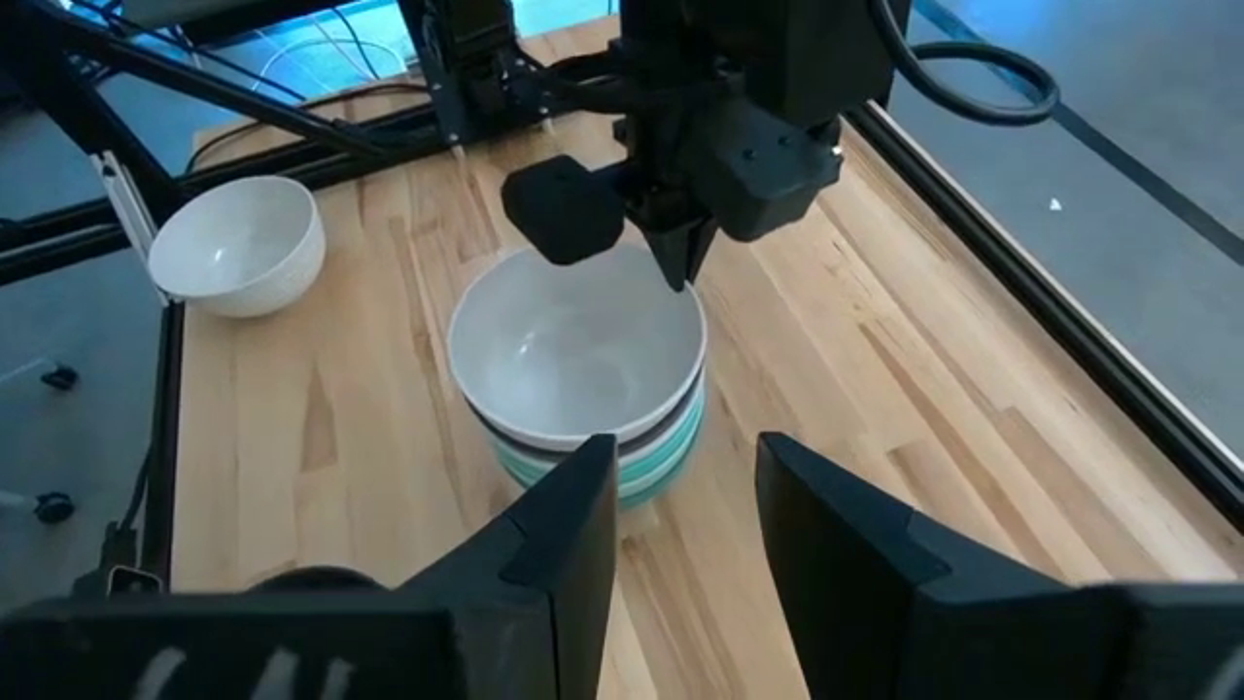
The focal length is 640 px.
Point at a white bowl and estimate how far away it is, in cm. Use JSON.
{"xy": [236, 261], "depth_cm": 62.5}
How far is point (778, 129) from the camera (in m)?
0.294
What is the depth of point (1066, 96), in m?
2.009
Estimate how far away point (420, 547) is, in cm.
47.9
